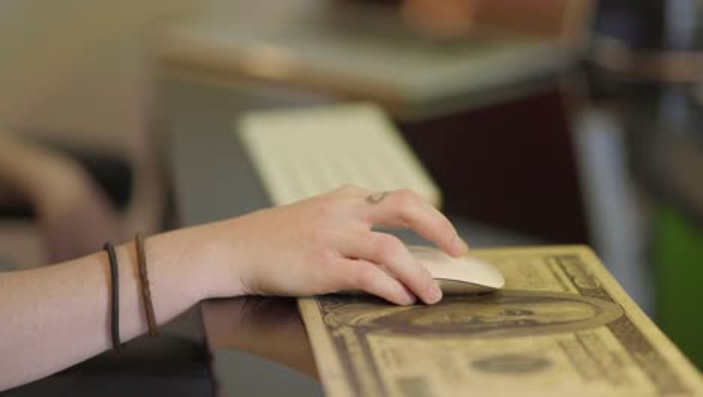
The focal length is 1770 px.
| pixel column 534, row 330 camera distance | 1.056 m |
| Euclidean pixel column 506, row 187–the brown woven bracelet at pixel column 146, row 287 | 0.630 m |
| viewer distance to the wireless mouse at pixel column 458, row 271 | 1.116 m |
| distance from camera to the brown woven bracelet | 1.109 m |
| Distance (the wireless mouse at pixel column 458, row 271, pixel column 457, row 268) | 0.004 m |
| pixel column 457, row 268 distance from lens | 1.119 m |
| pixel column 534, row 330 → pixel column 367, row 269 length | 0.111 m |
